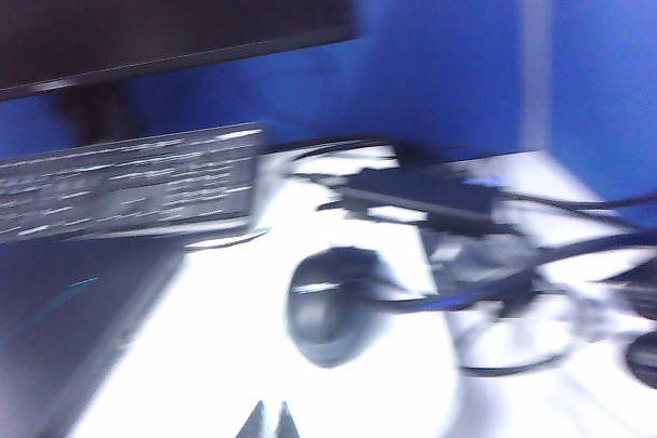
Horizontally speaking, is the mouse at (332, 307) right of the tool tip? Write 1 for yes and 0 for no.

1

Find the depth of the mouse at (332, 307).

27 cm.

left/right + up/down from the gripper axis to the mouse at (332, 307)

1 cm right, 10 cm down.

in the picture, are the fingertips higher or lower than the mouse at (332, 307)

Lower.

